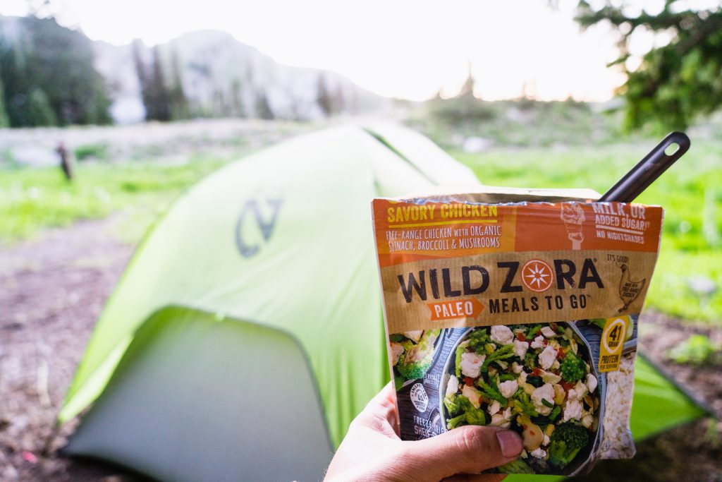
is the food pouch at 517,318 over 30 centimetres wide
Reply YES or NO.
NO

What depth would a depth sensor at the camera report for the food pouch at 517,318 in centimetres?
36.7

